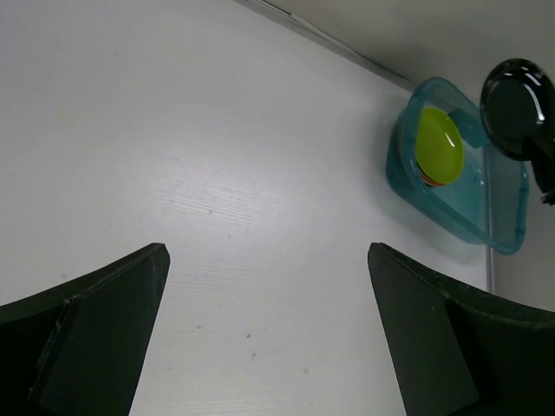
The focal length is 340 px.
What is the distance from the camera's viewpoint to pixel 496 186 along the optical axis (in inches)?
30.66

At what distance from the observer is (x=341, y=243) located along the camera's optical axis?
0.554m

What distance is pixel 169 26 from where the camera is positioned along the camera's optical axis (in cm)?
46.0

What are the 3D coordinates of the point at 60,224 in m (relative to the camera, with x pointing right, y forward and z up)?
(-0.239, 0.365, -0.013)

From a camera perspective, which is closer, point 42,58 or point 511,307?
point 511,307

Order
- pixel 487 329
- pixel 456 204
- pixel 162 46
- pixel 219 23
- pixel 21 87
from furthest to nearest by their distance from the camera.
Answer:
pixel 456 204, pixel 219 23, pixel 162 46, pixel 21 87, pixel 487 329

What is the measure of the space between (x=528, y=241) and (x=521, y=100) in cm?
40.7

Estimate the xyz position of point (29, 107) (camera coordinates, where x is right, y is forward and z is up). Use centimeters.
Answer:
(-27.3, 36.6, 11.5)

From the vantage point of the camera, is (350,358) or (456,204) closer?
(350,358)

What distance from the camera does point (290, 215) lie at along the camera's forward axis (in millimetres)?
512

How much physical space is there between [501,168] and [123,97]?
797 millimetres

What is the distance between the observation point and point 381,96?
654mm

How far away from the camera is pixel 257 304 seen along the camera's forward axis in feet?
1.532

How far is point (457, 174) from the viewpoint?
65.6cm

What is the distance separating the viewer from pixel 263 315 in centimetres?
46.8

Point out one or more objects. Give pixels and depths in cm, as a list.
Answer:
- bin [507,217]: 73.1 cm

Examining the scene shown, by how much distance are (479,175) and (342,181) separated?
416 millimetres

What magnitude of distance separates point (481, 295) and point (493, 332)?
26 mm
